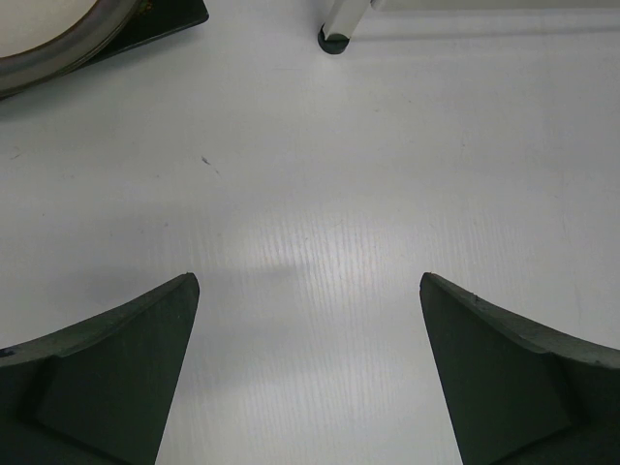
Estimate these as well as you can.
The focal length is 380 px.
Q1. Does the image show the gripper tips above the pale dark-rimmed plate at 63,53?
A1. no

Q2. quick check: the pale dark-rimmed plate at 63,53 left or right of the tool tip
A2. left

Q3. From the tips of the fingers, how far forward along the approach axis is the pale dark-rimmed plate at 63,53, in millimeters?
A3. 129

